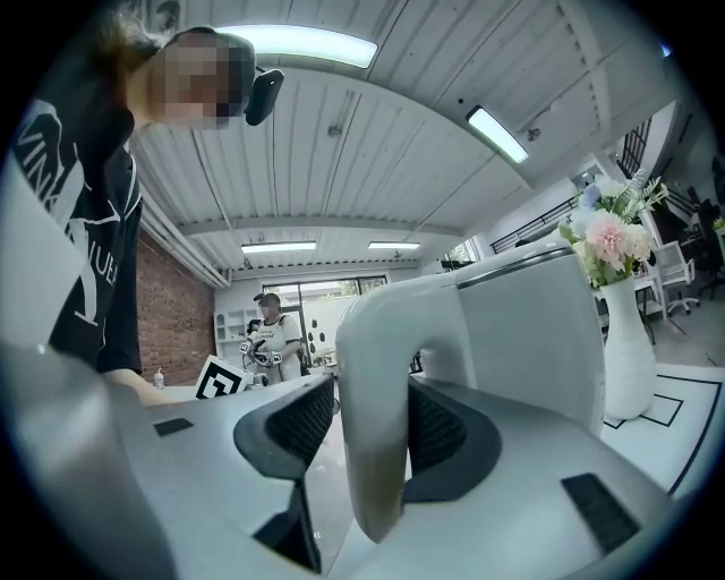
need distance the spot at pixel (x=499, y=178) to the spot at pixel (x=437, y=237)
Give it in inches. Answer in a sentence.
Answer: The distance of the spot at pixel (x=499, y=178) from the spot at pixel (x=437, y=237) is about 74.4 inches.
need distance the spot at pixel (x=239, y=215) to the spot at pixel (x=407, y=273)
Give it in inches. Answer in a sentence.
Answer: The distance of the spot at pixel (x=239, y=215) from the spot at pixel (x=407, y=273) is about 167.4 inches.
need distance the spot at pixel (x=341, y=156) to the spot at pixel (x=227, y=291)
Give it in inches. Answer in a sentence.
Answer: The distance of the spot at pixel (x=341, y=156) from the spot at pixel (x=227, y=291) is about 151.5 inches.
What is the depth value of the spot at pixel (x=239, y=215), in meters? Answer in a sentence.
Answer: The distance from the camera to the spot at pixel (x=239, y=215) is 2.090 meters.
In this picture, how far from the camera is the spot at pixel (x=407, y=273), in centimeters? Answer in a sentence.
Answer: The spot at pixel (x=407, y=273) has a depth from the camera of 492.7 centimeters.
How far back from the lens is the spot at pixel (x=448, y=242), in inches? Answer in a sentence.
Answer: Measured from the camera, the spot at pixel (x=448, y=242) is 162.7 inches away.
